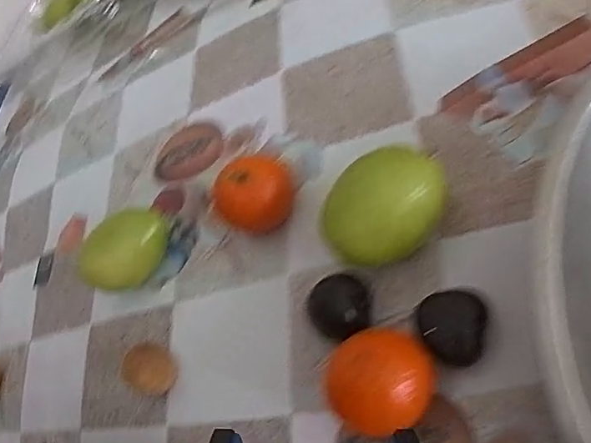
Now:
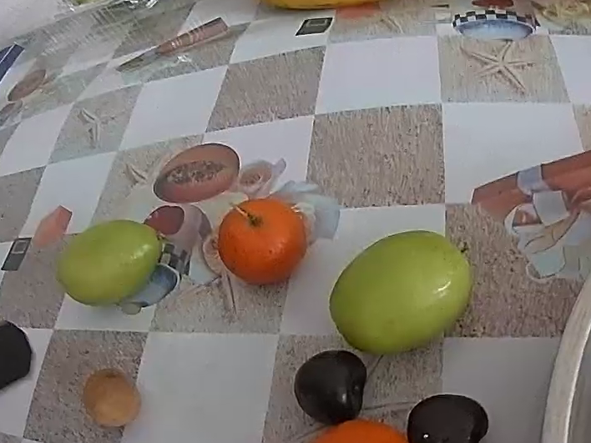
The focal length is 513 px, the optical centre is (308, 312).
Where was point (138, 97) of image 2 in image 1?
[123, 99]
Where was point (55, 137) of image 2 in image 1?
[56, 156]
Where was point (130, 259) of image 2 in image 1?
[142, 242]
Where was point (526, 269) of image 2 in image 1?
[501, 160]
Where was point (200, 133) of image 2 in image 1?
[184, 116]
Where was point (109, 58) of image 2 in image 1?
[89, 73]
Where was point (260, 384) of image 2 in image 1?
[279, 323]
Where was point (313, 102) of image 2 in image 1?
[278, 60]
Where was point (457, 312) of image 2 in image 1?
[440, 212]
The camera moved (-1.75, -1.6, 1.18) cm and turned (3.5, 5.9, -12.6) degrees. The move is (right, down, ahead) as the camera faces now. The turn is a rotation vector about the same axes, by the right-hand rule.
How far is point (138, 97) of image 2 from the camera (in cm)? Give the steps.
Same point in image 1: (123, 99)
Lens distortion: too large to triangulate
Estimated depth ≈ 32.0 cm
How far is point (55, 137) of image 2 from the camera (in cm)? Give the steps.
Same point in image 1: (56, 156)
Lens distortion: too large to triangulate
Estimated depth ≈ 33.3 cm
